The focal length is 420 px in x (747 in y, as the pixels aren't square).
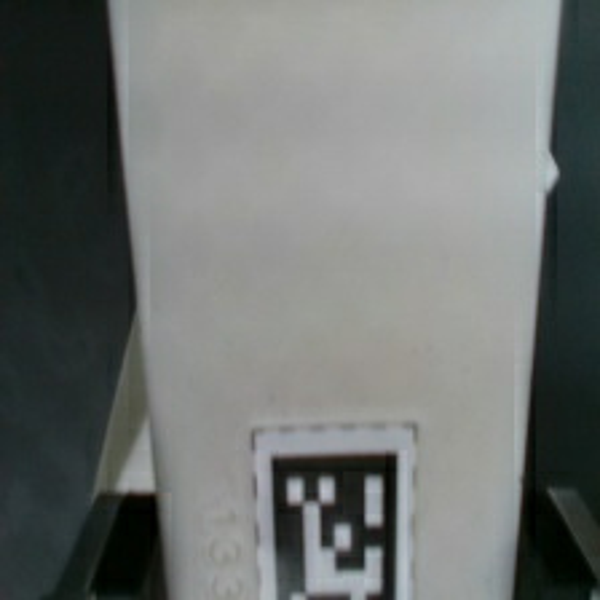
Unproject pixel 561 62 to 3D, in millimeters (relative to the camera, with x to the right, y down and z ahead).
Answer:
(148, -75, 244)

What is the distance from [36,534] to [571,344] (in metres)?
0.350

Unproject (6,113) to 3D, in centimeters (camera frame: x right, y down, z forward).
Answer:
(-14.4, -4.9, 20.5)

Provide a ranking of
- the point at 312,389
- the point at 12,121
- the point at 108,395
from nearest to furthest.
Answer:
1. the point at 312,389
2. the point at 12,121
3. the point at 108,395

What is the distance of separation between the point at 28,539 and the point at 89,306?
3.82 inches

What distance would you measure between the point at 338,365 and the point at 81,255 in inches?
8.02

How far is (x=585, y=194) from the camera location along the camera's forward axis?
0.265 m

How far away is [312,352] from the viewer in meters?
0.064

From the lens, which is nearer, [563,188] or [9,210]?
[9,210]

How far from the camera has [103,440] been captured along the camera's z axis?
0.249m

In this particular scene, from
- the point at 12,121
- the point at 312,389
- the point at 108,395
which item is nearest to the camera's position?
the point at 312,389

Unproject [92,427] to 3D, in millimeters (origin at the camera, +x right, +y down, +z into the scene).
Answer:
(-123, 43, 247)

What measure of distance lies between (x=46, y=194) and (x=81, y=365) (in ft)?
0.185

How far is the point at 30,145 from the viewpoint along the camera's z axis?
21.0cm

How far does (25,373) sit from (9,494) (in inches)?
1.87

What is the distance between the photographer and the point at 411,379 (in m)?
0.065

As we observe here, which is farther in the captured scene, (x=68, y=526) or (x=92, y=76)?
(x=68, y=526)

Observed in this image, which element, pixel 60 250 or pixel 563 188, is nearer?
pixel 60 250

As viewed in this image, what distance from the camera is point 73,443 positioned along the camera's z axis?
248 mm

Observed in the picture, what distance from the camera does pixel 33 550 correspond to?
0.258m

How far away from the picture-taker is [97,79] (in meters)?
0.207

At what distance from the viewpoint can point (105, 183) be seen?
0.719 feet
